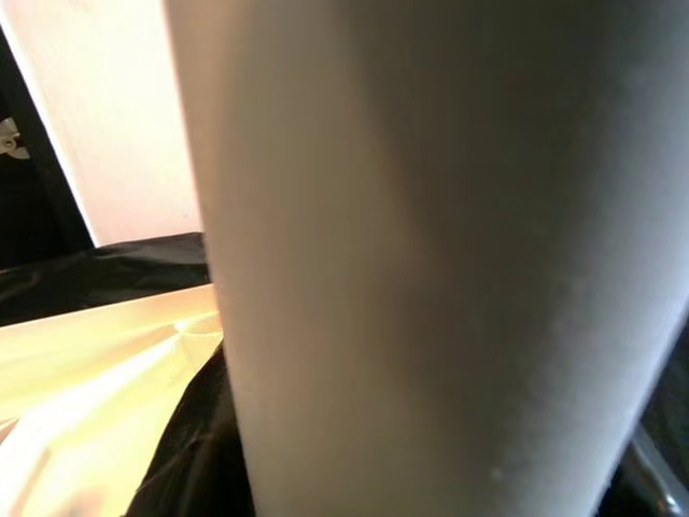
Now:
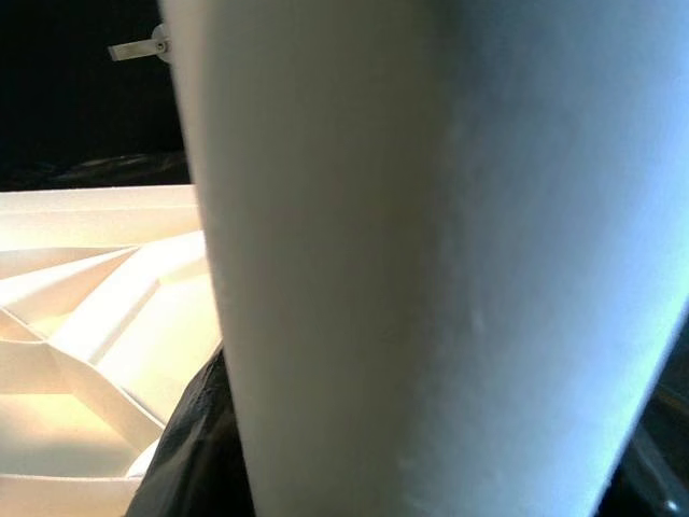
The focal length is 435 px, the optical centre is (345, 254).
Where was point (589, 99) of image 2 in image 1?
out of view
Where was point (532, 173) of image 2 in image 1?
out of view
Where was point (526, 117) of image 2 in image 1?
out of view
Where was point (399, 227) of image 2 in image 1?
out of view
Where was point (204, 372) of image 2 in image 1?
on the gripper
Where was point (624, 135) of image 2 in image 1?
out of view
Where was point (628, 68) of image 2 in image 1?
out of view
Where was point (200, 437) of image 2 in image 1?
on the gripper
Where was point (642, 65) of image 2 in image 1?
out of view
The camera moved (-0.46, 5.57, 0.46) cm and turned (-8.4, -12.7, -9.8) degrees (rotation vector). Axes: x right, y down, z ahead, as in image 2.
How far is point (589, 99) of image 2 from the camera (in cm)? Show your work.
Same point in image 1: out of view, so can't triangulate
Estimated depth: about 4.2 cm
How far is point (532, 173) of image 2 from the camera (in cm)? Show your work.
Same point in image 1: out of view, so can't triangulate
Estimated depth: about 4.5 cm
